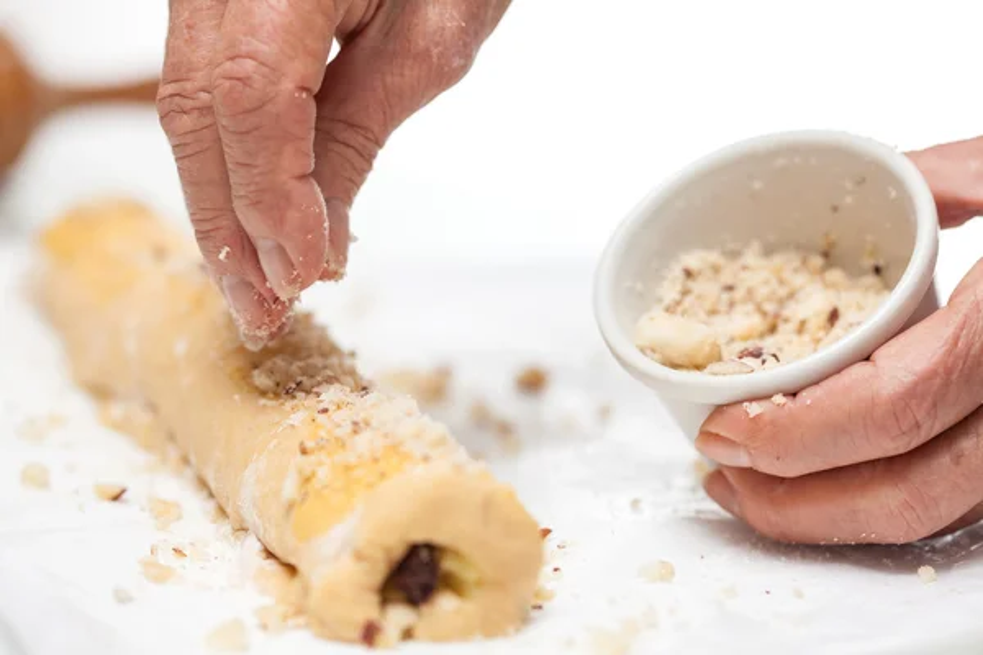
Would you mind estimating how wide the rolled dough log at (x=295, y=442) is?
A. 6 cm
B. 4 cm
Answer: B. 4 cm
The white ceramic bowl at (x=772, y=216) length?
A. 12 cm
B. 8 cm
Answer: B. 8 cm
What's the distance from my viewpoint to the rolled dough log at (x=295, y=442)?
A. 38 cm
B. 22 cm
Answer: A. 38 cm
